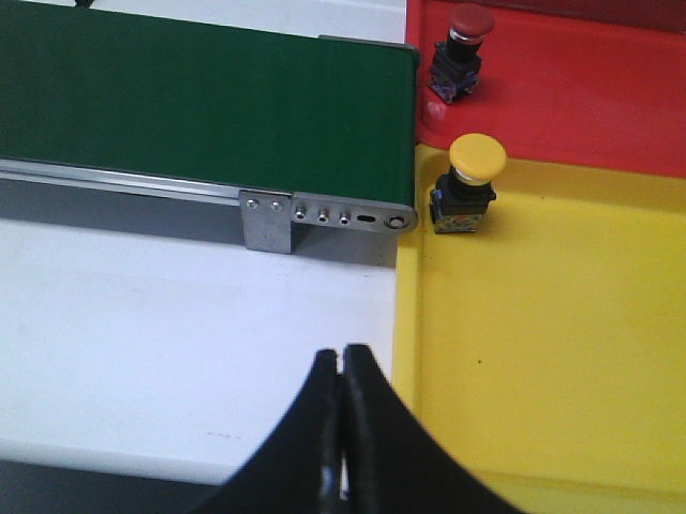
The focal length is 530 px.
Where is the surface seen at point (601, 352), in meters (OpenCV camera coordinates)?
(0.176, 0.073, 0.357)

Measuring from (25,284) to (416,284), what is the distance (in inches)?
10.34

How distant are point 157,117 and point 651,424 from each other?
0.373 meters

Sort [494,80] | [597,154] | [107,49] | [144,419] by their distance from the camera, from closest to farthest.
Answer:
[144,419] → [107,49] → [597,154] → [494,80]

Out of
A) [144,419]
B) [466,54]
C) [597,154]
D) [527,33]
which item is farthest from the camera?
[527,33]

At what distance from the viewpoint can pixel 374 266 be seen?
1.261ft

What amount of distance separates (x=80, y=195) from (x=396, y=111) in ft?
0.797

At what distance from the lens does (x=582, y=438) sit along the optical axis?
0.326 m

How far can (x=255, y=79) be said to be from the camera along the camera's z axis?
37.8cm

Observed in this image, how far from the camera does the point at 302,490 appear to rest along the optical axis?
6.4 cm

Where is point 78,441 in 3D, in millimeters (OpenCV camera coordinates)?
(-150, 114, 307)

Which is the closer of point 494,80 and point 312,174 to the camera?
point 312,174

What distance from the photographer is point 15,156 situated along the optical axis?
12.82 inches

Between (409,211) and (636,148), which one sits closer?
(409,211)

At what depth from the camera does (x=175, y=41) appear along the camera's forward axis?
39.0 cm

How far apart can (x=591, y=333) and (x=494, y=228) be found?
0.328ft

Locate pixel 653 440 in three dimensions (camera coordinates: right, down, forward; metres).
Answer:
(0.193, 0.121, 0.328)

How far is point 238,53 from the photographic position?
0.390 meters

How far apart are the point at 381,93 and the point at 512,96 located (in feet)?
0.555

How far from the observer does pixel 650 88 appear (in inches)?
19.89

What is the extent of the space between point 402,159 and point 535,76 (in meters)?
0.235

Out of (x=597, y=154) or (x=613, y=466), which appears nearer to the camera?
(x=613, y=466)

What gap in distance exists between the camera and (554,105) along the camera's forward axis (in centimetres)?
48.4
